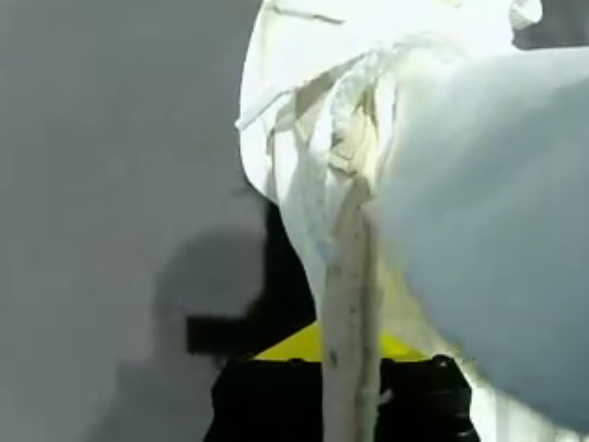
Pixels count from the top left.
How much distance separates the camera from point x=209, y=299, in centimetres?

17.2 centimetres

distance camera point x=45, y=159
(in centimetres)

17.9 centimetres

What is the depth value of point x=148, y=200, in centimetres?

17.6 centimetres

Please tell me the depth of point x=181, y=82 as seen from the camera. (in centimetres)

17.9 centimetres

